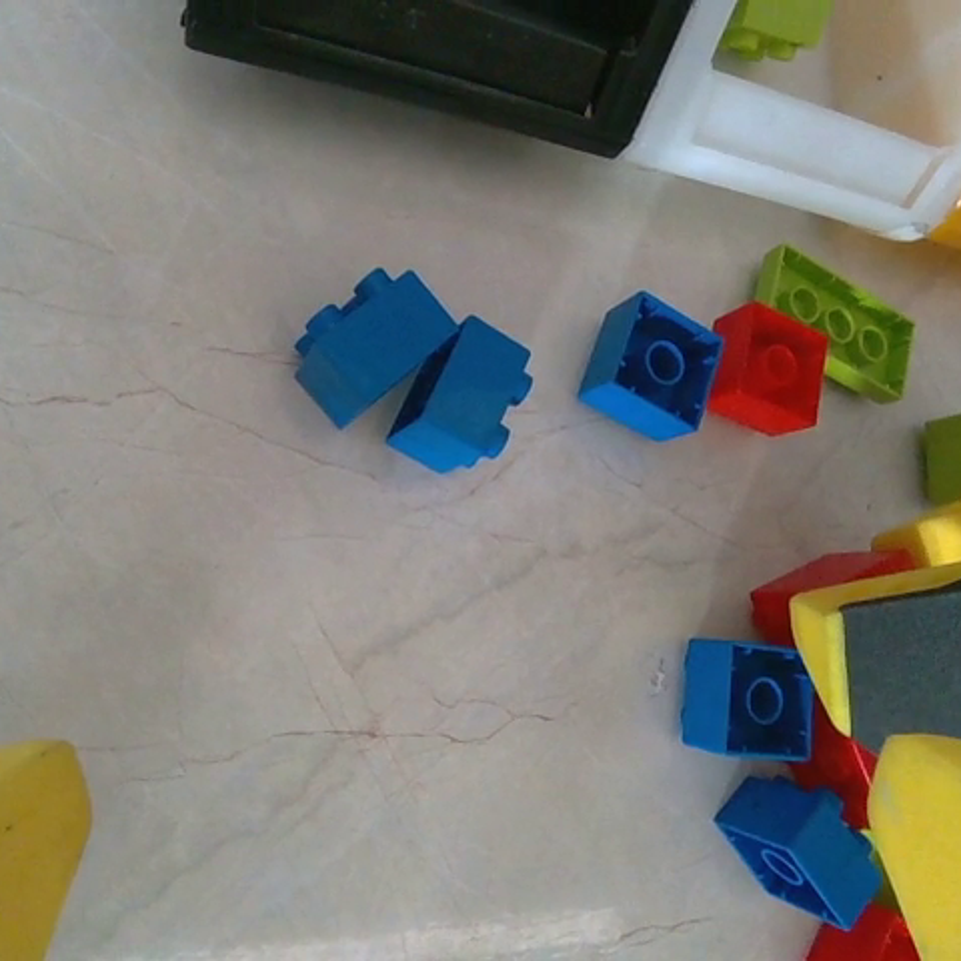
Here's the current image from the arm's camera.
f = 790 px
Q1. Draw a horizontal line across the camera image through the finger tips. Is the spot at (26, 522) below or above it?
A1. Above

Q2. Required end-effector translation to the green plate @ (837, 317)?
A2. Right: 129 mm, up: 4 mm and forward: 204 mm

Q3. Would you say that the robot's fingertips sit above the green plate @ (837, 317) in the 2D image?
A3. No

